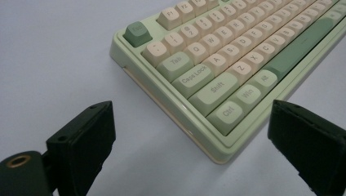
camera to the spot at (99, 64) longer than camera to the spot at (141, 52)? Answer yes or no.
yes

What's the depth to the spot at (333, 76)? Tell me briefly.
Roughly 7.3 in.

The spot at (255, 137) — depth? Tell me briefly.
Roughly 5.6 in from the viewpoint.

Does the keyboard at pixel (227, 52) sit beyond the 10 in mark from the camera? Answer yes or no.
no

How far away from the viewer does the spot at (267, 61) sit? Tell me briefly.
Around 6.1 in.

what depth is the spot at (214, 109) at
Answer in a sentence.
Its depth is about 5.0 in.

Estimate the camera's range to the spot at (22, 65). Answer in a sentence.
It's 6.8 in away.

